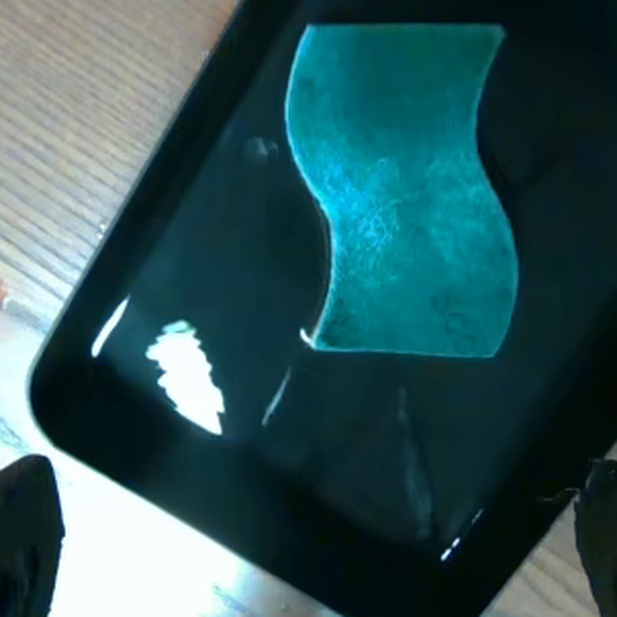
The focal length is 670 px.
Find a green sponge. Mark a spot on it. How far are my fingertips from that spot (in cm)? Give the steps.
Where the fingertips would meet: pixel (312, 495), depth: about 9.5 cm
Green sponge: pixel (385, 86), depth: about 22.5 cm
Forward = object depth - fingertip depth = 22.5 - 9.5 = 13.0 cm
Right of the fingertips: about 2.3 cm
Down from the fingertips: about -9.3 cm
Distance = sqrt(forward^2 + right^2 + down^2) = sqrt(13.0^2 + 2.3^2 + (-9.3)^2) = 16.1 cm
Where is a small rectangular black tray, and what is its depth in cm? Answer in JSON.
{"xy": [370, 466], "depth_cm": 27.9}
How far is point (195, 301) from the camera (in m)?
0.270
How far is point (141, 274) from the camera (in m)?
0.268
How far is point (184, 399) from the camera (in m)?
0.277
